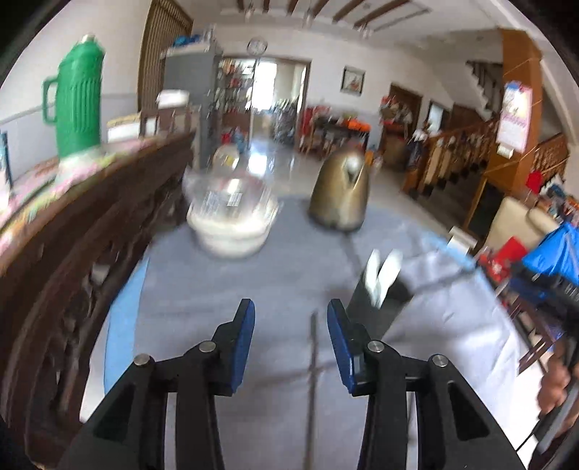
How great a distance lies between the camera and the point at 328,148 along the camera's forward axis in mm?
3974

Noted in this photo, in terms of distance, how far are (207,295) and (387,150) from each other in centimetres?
499.4

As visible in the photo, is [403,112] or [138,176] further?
[403,112]

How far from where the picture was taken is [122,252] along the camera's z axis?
360 millimetres

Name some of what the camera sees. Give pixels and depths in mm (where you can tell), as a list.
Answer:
- plastic-wrapped cup (232, 221): 379 mm
- thin chopstick (312, 380): 256 mm
- green thermos (78, 98)
- dark metal utensil cup (383, 310): 258 mm
- bronze kettle (342, 192): 517 mm
- dark wooden sideboard (72, 235)

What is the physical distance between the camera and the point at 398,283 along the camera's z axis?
0.954 feet

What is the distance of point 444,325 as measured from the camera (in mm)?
343

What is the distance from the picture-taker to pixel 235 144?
3.619 m

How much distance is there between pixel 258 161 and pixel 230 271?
329.3 cm

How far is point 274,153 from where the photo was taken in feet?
13.046

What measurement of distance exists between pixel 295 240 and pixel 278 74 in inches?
178.28

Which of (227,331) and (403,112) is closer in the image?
(227,331)

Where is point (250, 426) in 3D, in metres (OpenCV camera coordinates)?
(-0.046, 0.207, 0.195)

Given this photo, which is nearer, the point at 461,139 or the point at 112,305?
the point at 112,305

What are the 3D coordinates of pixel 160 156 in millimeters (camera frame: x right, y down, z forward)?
(-343, -243, 481)

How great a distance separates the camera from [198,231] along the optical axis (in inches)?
15.88

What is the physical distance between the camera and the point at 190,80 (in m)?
1.892

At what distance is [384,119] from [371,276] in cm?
510.6
